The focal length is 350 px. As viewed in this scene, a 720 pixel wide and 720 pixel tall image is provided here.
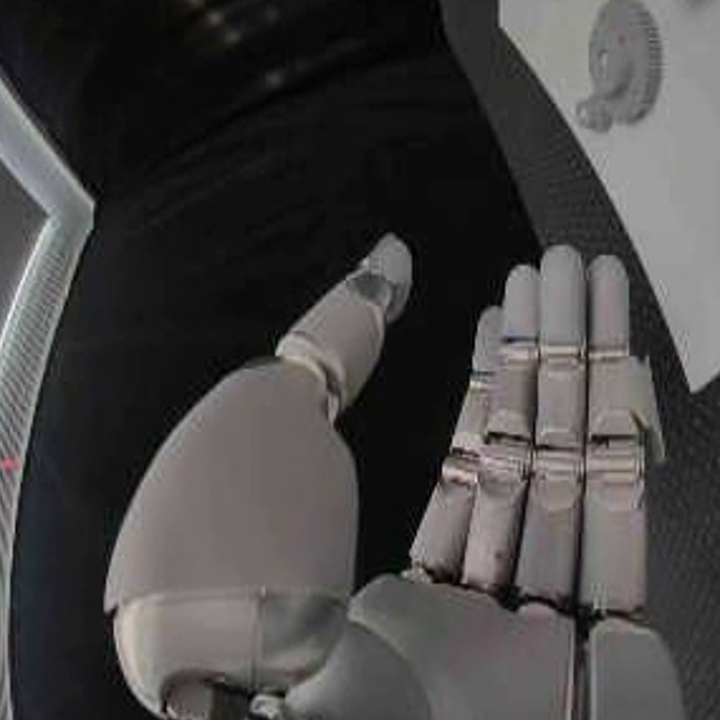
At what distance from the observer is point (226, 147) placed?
1.449 meters

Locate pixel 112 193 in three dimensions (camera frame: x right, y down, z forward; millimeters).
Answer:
(-1385, -748, 1588)

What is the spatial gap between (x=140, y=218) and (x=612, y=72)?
1.832 m

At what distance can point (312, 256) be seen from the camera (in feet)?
3.731

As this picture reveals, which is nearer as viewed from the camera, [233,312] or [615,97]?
[615,97]

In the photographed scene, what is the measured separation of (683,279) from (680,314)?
17 mm

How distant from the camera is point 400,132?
1.248 metres

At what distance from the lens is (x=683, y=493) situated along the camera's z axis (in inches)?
6.10

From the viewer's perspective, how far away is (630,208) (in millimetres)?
167

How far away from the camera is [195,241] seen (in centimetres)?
129.2

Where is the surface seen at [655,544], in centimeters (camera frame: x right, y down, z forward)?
(22.5, 11.2, 18.8)

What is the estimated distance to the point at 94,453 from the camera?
1.079m

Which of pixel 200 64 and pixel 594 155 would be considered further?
pixel 200 64

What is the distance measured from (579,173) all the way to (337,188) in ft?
3.605

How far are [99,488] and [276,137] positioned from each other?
131.9 cm

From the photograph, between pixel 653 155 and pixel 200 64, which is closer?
pixel 653 155

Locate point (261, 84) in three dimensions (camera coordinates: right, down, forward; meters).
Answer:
(-0.466, -1.007, 1.382)

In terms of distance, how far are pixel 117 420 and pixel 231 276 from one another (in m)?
0.601

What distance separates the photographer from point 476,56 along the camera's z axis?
0.353 m

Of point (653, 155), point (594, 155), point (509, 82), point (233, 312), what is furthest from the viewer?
point (233, 312)

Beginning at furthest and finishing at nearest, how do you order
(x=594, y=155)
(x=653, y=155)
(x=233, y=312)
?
(x=233, y=312)
(x=594, y=155)
(x=653, y=155)

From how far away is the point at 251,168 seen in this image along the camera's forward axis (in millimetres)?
1357

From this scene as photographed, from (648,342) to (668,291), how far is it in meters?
0.039
